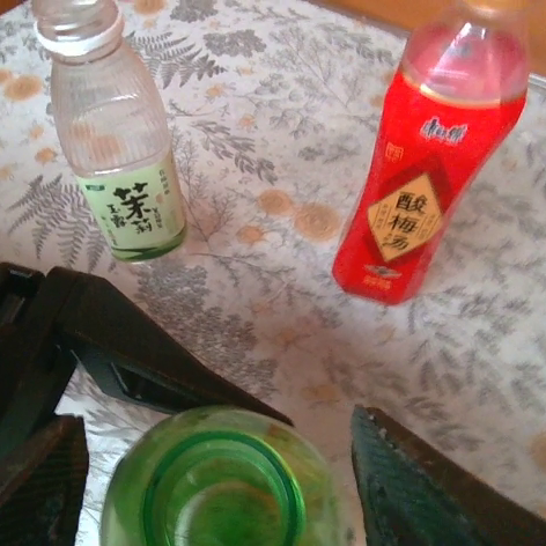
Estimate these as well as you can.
**To tow the red bottle at (456, 95) closer to the centre of the photo, which side of it should the rope be tied to, left or right?**
left

**If you push the red bottle at (456, 95) sideways from its left side, as seen from the camera, does it move toward the gripper or away from the gripper?**
away from the gripper

